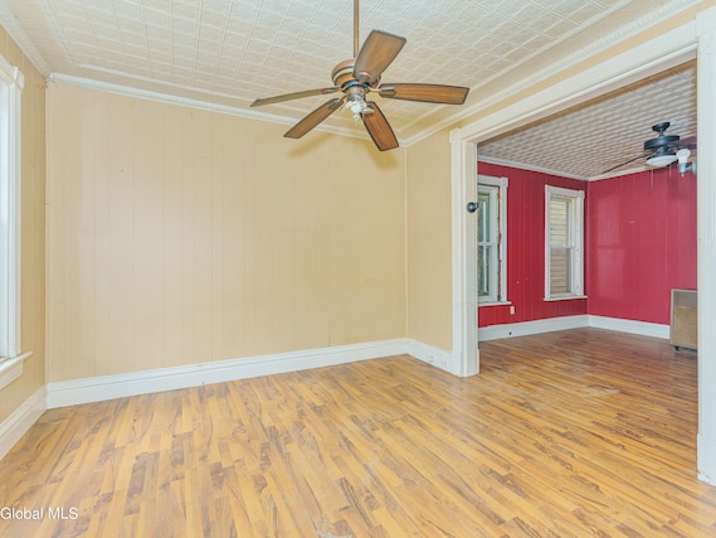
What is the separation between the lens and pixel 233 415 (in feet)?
8.73

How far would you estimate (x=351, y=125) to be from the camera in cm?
380

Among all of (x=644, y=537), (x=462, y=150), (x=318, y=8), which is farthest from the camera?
(x=462, y=150)

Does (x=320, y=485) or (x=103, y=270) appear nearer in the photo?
(x=320, y=485)

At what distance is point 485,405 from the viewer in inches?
114

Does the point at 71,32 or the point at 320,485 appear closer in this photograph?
the point at 320,485

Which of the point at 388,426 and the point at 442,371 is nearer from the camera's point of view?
the point at 388,426

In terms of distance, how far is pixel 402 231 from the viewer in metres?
4.39

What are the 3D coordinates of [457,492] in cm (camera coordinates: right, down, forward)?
(51, 115, 179)

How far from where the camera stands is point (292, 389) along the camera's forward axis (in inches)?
125

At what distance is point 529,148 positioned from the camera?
15.3 ft

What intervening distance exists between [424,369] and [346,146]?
267cm

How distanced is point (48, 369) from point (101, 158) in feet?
5.88

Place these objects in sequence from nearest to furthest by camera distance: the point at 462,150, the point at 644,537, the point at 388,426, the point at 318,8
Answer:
1. the point at 644,537
2. the point at 318,8
3. the point at 388,426
4. the point at 462,150

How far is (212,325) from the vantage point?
3340mm

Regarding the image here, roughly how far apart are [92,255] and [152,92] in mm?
1519

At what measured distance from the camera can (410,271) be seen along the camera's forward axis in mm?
4344

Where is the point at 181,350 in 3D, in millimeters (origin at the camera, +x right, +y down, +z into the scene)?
(-1652, 766, 3215)

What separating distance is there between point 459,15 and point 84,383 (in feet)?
12.8

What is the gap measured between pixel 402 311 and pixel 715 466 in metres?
2.91

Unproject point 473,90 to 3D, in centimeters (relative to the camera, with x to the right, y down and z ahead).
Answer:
(102, -158, 308)

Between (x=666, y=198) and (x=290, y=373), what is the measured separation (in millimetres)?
5944

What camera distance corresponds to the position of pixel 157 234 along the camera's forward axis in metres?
3.12
